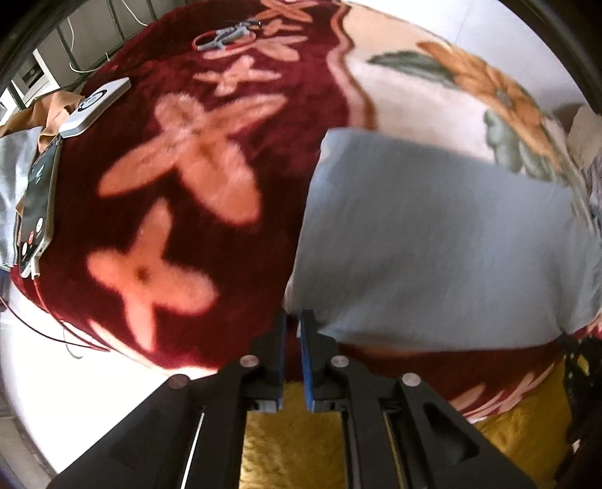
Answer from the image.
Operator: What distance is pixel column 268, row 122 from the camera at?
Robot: about 0.168 m
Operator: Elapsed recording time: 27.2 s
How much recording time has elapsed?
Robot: 27.2 seconds
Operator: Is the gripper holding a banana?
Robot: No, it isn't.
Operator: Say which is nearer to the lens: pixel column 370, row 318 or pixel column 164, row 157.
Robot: pixel column 370, row 318
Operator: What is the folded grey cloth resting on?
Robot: It is lying on a plush, dark red and cream blanket with a floral design.
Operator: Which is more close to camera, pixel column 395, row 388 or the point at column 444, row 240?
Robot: pixel column 395, row 388
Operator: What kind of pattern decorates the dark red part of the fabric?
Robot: It has orange-pink flower shapes with rounded petals.
